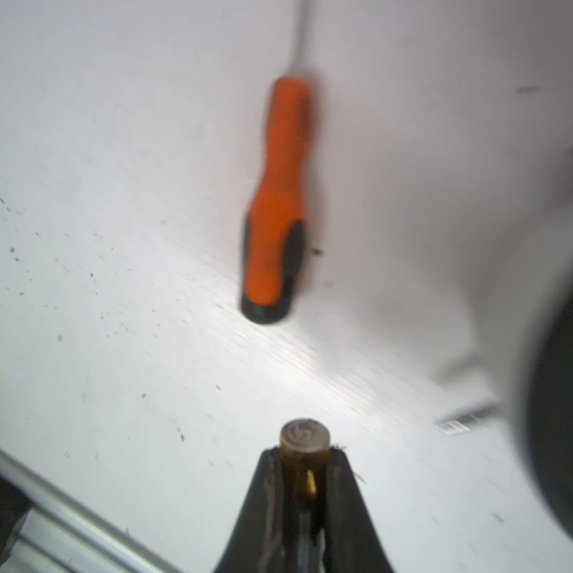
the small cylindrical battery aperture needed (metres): 0.011
